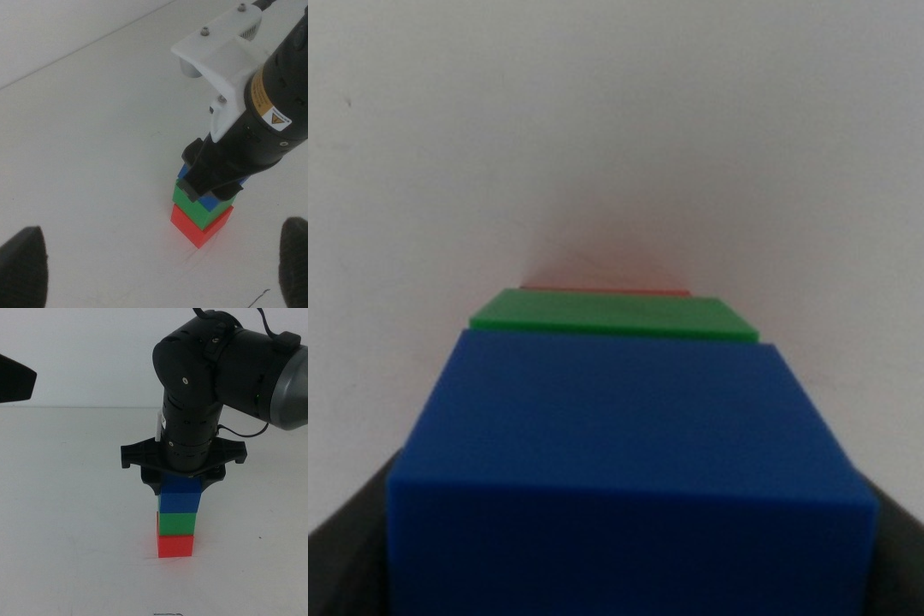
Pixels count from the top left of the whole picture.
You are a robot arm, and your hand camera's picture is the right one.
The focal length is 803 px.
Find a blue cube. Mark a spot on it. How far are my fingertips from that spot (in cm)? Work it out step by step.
Where the fingertips would meet: at (604, 517), depth ≈ 11.9 cm
Blue cube: at (632, 474), depth ≈ 9.9 cm
Forward = object depth - fingertip depth = 9.9 - 11.9 = -2.0 cm
Right of the fingertips ≈ 0.2 cm
Down from the fingertips ≈ -1.1 cm
Distance = sqrt(forward^2 + right^2 + down^2) = sqrt((-2.0)^2 + 0.2^2 + (-1.1)^2) = 2.3 cm
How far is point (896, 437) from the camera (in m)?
0.234
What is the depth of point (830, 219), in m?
0.231
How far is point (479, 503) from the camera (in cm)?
9.4
